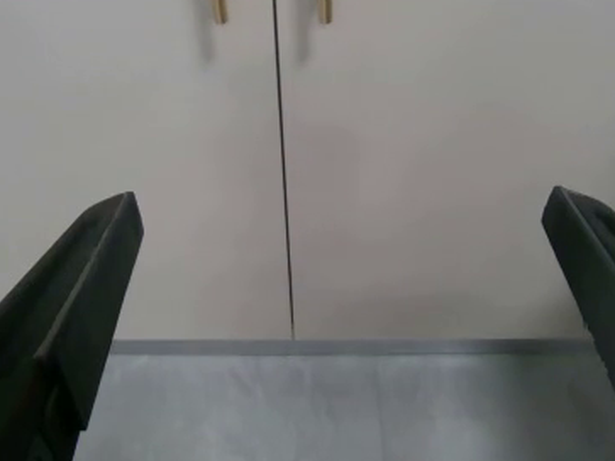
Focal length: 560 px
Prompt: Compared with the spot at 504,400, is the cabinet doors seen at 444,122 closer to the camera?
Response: Yes.

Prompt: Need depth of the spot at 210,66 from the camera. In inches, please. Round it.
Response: Approximately 18 in.

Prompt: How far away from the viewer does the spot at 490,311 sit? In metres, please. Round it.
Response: Approximately 0.71 m.

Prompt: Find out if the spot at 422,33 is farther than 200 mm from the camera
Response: Yes.

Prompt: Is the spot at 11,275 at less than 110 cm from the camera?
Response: Yes.

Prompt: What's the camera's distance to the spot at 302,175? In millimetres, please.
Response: Approximately 543 mm.

